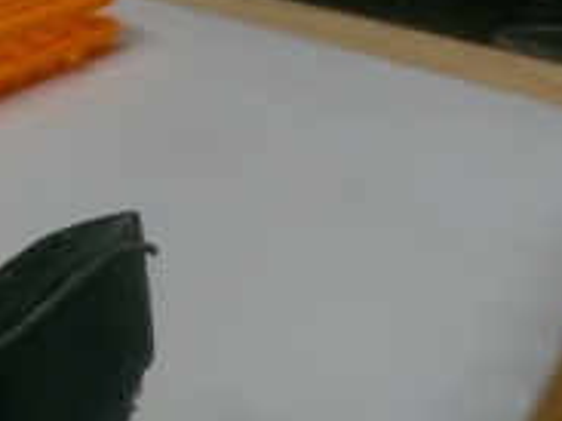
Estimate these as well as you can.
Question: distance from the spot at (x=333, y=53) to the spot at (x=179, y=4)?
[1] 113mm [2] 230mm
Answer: [2] 230mm

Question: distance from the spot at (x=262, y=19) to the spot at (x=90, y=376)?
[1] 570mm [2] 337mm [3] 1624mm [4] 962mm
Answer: [1] 570mm

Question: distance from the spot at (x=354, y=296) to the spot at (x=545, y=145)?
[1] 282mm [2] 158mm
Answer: [2] 158mm

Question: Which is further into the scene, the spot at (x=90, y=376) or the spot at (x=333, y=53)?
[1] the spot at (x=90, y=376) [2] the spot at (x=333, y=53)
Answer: [2] the spot at (x=333, y=53)

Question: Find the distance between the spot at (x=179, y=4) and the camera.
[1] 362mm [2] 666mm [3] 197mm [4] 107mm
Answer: [2] 666mm

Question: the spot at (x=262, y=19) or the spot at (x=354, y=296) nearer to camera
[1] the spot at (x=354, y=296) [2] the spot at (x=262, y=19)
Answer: [1] the spot at (x=354, y=296)

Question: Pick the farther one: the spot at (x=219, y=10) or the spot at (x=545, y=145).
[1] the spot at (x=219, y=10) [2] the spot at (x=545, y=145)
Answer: [1] the spot at (x=219, y=10)

